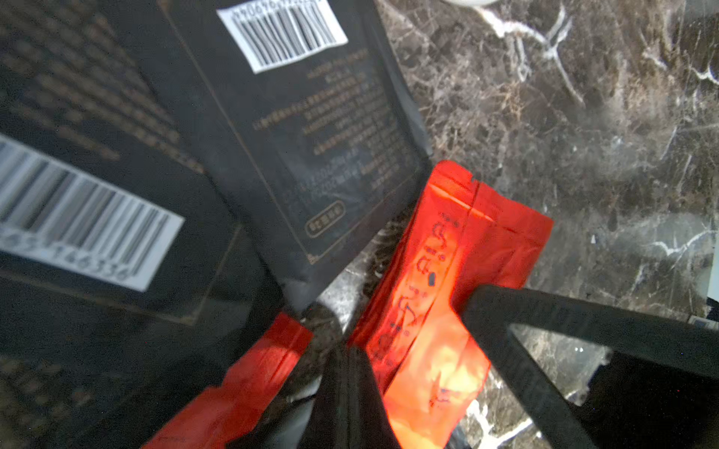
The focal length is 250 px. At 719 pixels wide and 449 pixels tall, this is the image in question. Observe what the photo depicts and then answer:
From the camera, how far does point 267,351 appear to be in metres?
0.078

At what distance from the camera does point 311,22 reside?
0.075 meters

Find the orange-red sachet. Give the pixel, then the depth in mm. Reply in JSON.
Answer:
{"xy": [427, 272], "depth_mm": 95}

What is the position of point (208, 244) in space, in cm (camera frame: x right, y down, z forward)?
(-3.5, 0.6, 6.1)

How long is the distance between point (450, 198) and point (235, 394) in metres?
0.095

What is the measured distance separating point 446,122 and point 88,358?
0.132 meters

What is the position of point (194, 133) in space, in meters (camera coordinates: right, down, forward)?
(-0.037, -0.019, 0.059)

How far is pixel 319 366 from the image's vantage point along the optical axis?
9.8cm

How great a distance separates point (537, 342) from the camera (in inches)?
6.42

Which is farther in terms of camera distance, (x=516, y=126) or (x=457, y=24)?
(x=516, y=126)

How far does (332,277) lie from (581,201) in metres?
0.187

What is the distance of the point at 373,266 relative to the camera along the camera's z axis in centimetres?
10.4

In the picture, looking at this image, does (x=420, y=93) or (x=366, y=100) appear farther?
(x=420, y=93)

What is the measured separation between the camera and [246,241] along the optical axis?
6.6cm

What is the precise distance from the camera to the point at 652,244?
0.230 meters

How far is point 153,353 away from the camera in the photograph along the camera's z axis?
5.5 cm

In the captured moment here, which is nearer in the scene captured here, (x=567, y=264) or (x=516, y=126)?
(x=516, y=126)

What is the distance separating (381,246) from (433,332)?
0.036 meters
